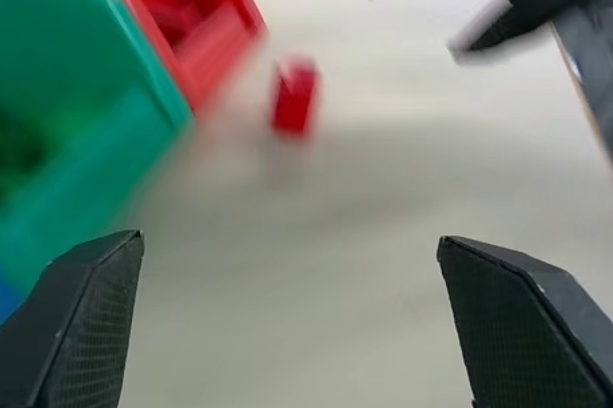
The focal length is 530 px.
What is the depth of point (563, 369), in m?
0.065
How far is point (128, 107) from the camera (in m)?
0.205
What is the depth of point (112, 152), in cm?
19.1
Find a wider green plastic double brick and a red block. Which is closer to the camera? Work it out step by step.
Wider green plastic double brick: at (28, 127), depth ≈ 24.1 cm
Red block: at (295, 107), depth ≈ 27.6 cm
Compare the depths: 24.1 < 27.6
Closer: wider green plastic double brick
